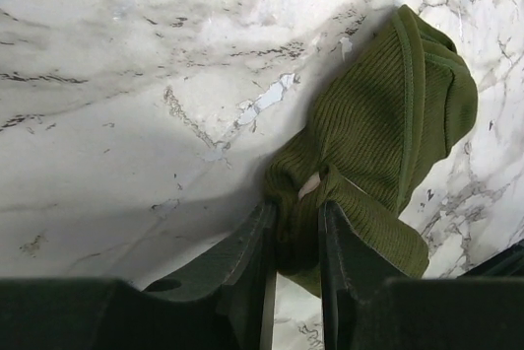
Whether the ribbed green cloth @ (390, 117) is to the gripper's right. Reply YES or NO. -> YES
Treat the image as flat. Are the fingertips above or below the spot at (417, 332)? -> The fingertips appear above the spot at (417, 332) in the image.
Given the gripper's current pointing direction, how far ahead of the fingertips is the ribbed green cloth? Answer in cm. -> Roughly 3.3 cm ahead of the tips.
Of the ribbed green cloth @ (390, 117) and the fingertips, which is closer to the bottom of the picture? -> The fingertips are nearer the bottom of the picture than the ribbed green cloth @ (390, 117).
